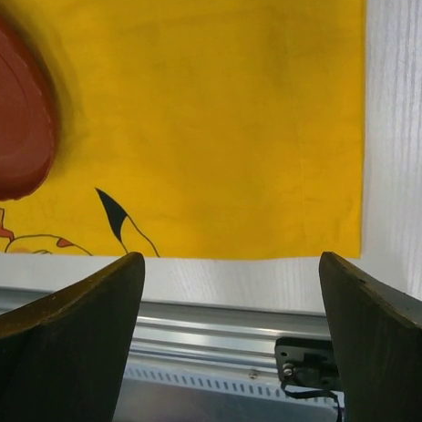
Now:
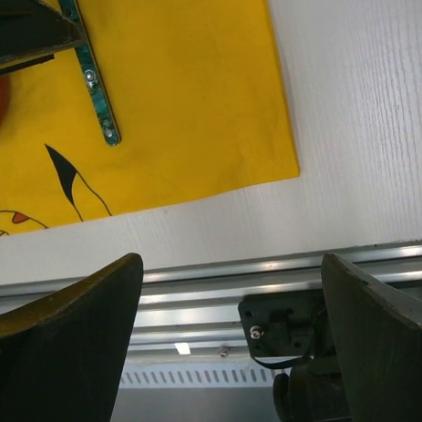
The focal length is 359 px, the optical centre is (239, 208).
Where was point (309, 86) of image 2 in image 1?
[391, 184]
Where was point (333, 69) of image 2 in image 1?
[421, 174]
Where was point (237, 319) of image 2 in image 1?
[270, 352]
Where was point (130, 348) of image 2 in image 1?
[166, 357]
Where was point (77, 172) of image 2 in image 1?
[127, 216]
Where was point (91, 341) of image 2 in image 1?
on the gripper
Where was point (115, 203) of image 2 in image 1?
[164, 248]
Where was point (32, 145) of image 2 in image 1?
[81, 186]
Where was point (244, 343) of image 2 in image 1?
[274, 370]
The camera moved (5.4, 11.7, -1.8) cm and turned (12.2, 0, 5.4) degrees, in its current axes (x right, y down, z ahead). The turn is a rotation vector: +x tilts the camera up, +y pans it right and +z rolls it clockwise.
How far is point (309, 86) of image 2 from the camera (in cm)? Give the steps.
Match in image 1: (391, 184)
Lens distortion: small
With the camera's turn undone = (391, 184) rotated by (-12.2, 0, -5.4) degrees = (392, 246)
Parallax in y = 246 - 86 = 160 px
Pixels from centre = 246 - 208 = 38 px
Depth = (focal length * move down - pixels from centre * move ahead) / parallax = (359 * 11.7 - 38 * (-1.8)) / 160 = (4200.3 - (-68.4)) / 160 = 4268.7 / 160 = 26.7 cm
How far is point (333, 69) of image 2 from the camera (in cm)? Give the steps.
Match in image 1: (421, 174)
Lens distortion: small
With the camera's turn undone = (421, 174) rotated by (-12.2, 0, -5.4) degrees = (420, 234)
Parallax in y = 234 - 69 = 165 px
Pixels from centre = 234 - 208 = 26 px
Depth = (focal length * move down - pixels from centre * move ahead) / parallax = (359 * 11.7 - 26 * (-1.8)) / 165 = (4200.3 - (-46.8)) / 165 = 4247.1 / 165 = 25.7 cm
